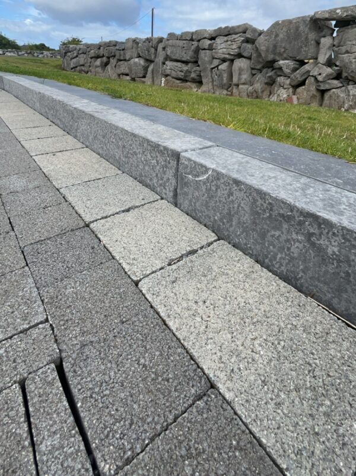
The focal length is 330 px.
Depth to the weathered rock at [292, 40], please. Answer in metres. about 3.16 meters
